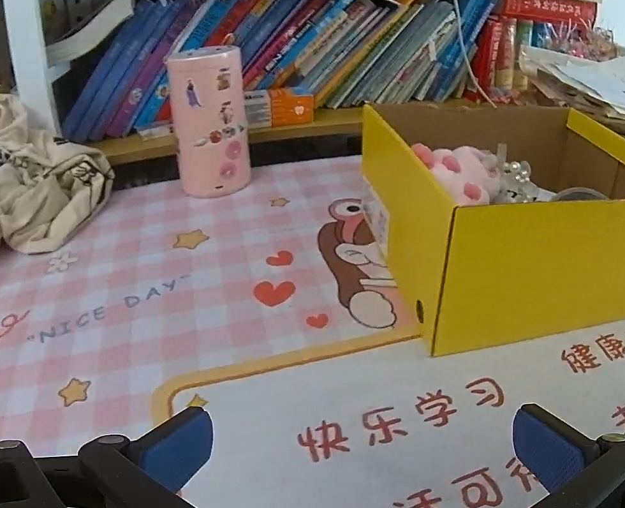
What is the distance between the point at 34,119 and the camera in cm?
50.3

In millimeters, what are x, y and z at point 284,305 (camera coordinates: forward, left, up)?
(379, 22, -41)

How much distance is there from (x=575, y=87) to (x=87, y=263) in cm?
58.1

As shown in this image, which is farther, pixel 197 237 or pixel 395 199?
pixel 197 237

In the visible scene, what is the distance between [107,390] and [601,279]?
0.369 m

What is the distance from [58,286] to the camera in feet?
1.364

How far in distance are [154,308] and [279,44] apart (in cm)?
41.7

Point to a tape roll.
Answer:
(583, 194)

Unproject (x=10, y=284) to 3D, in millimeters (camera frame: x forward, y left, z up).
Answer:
(422, 314, -24)

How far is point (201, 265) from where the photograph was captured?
0.431 meters

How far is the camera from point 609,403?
27.2 cm

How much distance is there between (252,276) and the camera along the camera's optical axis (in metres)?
0.412

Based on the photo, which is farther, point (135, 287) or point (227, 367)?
point (135, 287)

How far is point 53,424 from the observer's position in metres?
0.282

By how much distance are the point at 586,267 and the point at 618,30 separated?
0.685 meters

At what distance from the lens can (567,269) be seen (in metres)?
0.294

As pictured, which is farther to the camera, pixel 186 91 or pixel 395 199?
pixel 186 91

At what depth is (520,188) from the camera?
410mm
